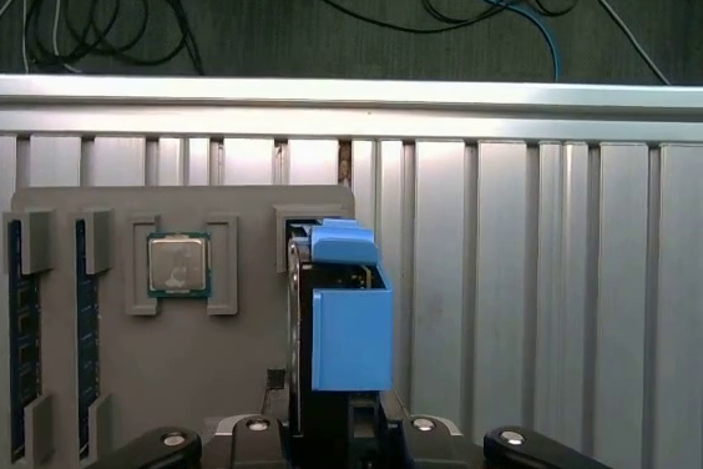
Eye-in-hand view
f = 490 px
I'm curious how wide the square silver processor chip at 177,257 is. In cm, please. 3.3
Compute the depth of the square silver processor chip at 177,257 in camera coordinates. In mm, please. 284
